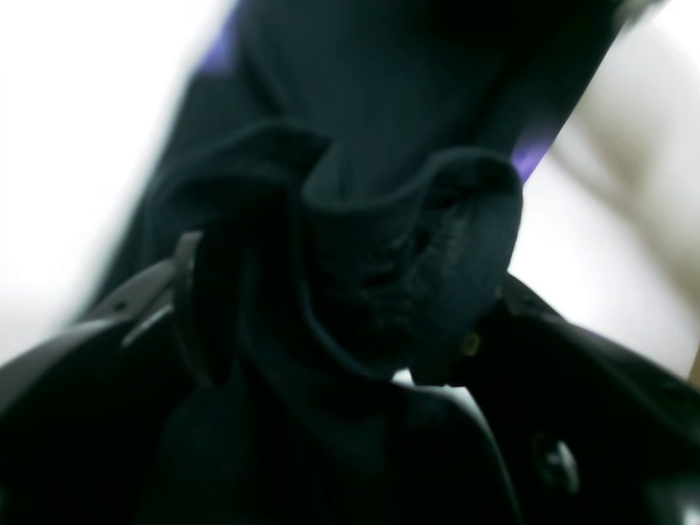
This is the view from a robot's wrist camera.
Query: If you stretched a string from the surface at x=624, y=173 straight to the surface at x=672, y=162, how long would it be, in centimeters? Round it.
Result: 3 cm
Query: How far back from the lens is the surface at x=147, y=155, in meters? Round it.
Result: 0.20 m
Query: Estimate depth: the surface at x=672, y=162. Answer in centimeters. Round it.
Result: 25 cm
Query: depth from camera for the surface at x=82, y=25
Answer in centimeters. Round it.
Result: 20 cm
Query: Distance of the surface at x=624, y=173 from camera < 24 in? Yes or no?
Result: Yes
